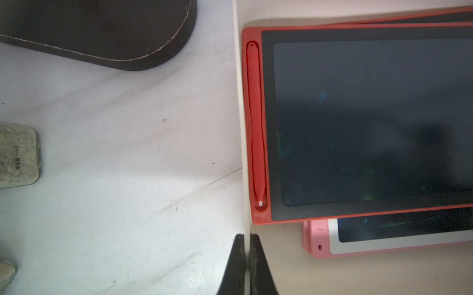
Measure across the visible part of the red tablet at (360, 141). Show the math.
Real span ≈ 13.8 cm
Edge pixels: (356, 24), (364, 215)
Span in pixels = √((364 − 356)² + (215 − 24)²) = 191 px
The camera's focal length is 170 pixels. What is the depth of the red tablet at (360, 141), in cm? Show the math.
Distance = focal length × real span / span in pixels = 170 × 13.8 / 191 = 12.3 cm
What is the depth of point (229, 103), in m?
0.16
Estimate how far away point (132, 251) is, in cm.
15.0
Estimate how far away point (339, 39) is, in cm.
12.5
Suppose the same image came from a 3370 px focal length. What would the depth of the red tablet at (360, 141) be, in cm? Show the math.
Distance = focal length × real span / span in pixels = 3370 × 13.8 / 191 = 243.5 cm
